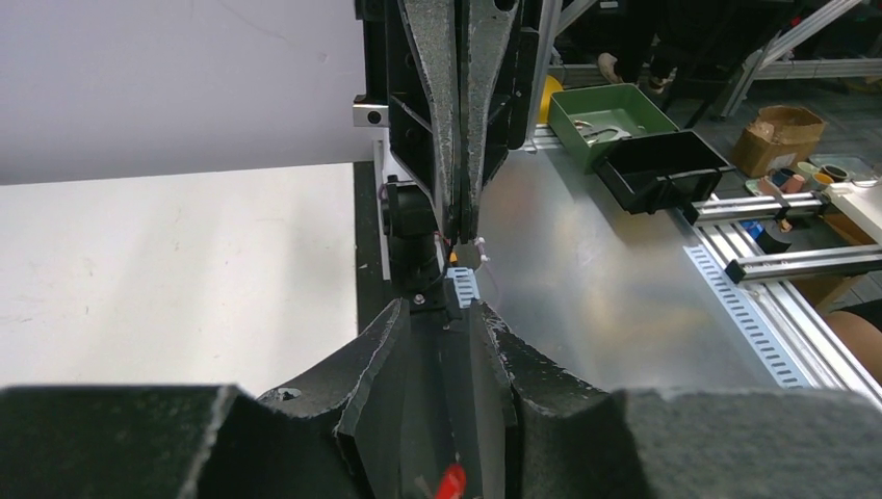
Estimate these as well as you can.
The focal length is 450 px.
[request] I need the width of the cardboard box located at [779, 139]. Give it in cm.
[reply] 33 cm
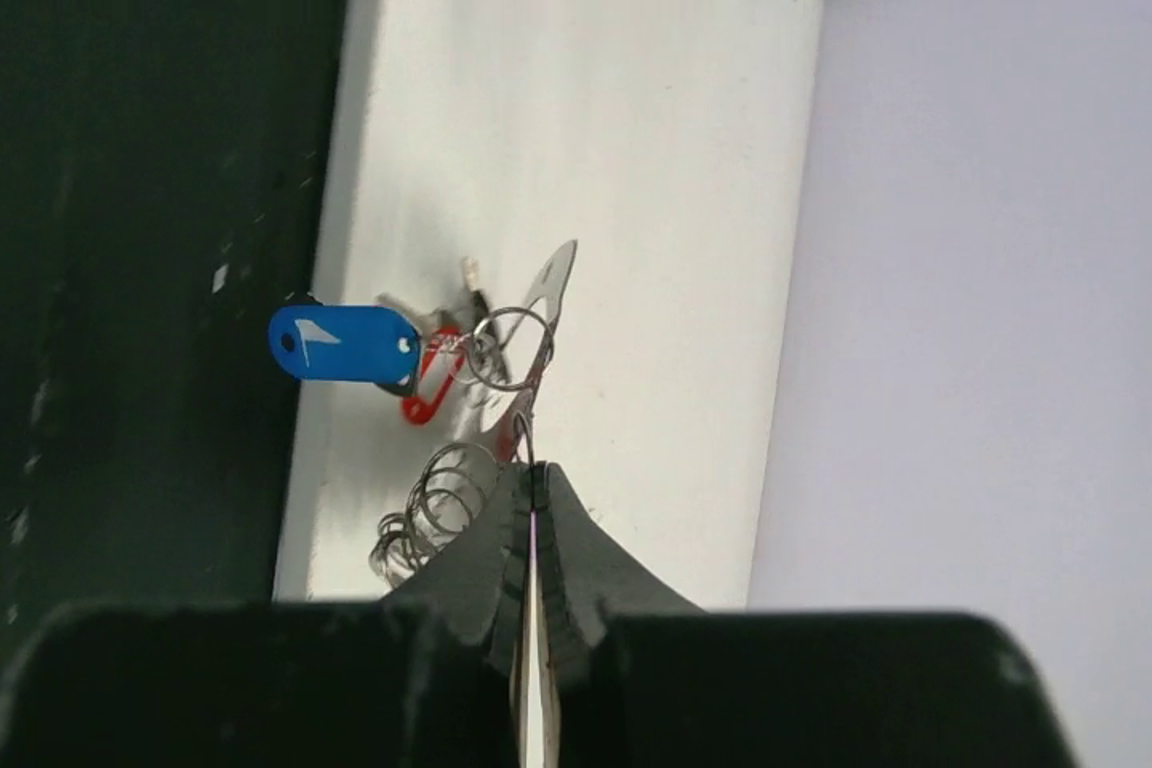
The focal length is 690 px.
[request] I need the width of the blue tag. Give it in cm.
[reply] 2 cm
